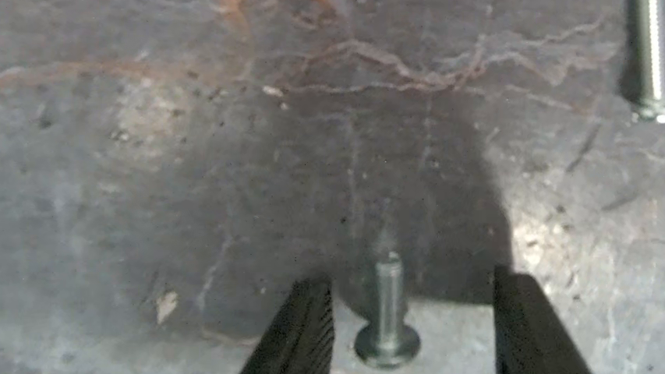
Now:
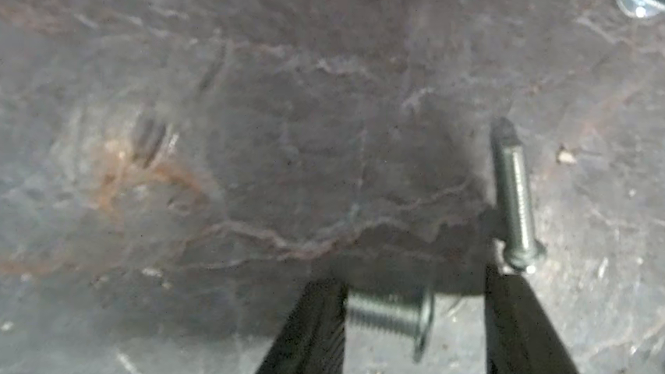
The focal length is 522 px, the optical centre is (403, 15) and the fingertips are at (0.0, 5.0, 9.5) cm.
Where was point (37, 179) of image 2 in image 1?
out of view
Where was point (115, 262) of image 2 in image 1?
[237, 76]
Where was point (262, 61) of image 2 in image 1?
out of view
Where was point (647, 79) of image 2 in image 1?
out of view
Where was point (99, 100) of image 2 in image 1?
out of view
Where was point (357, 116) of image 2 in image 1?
out of view
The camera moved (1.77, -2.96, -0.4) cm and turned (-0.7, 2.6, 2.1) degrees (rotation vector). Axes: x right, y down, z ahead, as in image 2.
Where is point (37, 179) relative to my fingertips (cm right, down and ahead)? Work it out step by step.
Same point in image 1: out of view, so can't triangulate
Estimated depth ≈ 8.2 cm
Right of the camera ≈ -5.8 cm
Down from the camera ≈ 2.4 cm
From the fingertips = (right, down, depth) - fingertips = (-5.8, 2.4, 8.2) - (0.0, 5.0, 9.5) = (-5.8, -2.6, -1.3) cm
Between the fingers? no
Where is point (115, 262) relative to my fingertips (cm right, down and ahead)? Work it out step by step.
Same point in image 1: (237, 76)
Lens distortion: small
Corrected for the turn = (237, 76) rotated by (0.7, -2.6, -2.1) degrees = (213, 77)
Shift in y = 77 - 262 = -185 px
Pixels from centre = 77 - 15 = 62 px
Depth = (focal length * move down - pixels from centre * move ahead) / shift = (522 * (-2.96) - 62 * (-0.4)) / (-185) = (-1545.12 - (-24.8)) / (-185) = -1520.32 / (-185) = 8.2 cm
Right of the camera ≈ -4.6 cm
Down from the camera ≈ 3.7 cm
From the fingertips = (right, down, depth) - fingertips = (-4.6, 3.7, 8.2) - (0.0, 5.0, 9.5) = (-4.6, -1.3, -1.3) cm
Between the fingers? maybe
